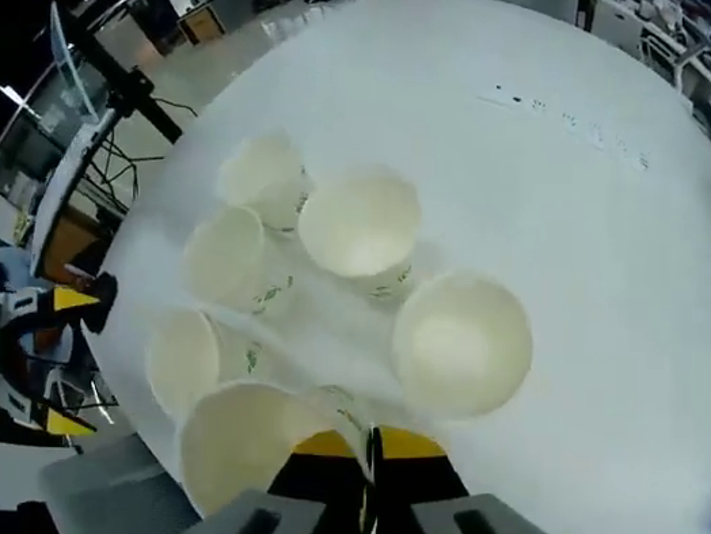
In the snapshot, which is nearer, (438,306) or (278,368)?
(438,306)

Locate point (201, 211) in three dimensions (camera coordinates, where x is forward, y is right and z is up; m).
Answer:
(0.313, -0.191, 0.072)

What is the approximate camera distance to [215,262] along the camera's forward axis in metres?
0.184

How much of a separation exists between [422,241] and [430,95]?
212 millimetres

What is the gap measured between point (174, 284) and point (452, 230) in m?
0.302

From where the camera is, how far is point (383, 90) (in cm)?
32.4

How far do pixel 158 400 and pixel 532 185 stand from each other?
14.22 inches

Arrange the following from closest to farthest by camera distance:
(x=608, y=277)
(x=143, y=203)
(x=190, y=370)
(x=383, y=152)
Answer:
(x=190, y=370), (x=608, y=277), (x=383, y=152), (x=143, y=203)

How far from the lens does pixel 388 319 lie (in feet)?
0.711

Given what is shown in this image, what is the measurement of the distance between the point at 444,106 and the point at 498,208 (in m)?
0.156

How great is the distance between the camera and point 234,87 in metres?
0.434

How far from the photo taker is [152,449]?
8.46 inches

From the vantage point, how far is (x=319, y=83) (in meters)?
0.362

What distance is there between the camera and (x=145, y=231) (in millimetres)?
335

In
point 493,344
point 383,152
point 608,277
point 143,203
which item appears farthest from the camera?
point 143,203

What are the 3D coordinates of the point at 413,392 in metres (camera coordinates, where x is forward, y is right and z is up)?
(0.123, 0.027, -0.059)

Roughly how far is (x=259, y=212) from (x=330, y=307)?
9.5 cm

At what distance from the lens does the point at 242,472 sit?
0.084m

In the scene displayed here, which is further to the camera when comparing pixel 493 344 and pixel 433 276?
pixel 433 276

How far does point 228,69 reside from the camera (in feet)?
6.113

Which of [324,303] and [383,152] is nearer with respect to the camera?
[324,303]

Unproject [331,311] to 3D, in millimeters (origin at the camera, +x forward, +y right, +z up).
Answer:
(229, -19, -36)

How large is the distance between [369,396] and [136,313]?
312 mm
